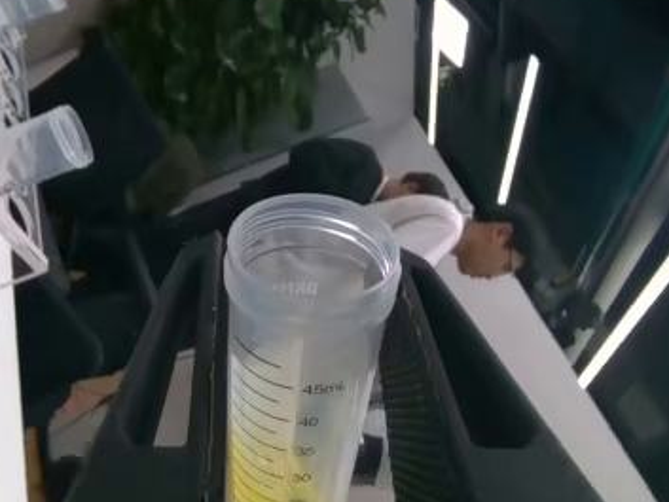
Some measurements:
Could you work out the distance between the surface at (647, 25) and the surface at (614, 4), in cm? -> 24 cm
From the camera, how far is the surface at (641, 294), in cm? -> 397 cm
please estimate depth for the surface at (647, 25)
(Unit: cm) -> 358 cm
Can you see whether the surface at (654, 152) or the surface at (61, 2) is farther from the camera? -> The surface at (654, 152)
Is it the surface at (614, 4) or the surface at (48, 394) that's farther from the camera? -> The surface at (614, 4)
Estimate how far from the lens the surface at (156, 199) is. (Unit: cm) -> 267 cm
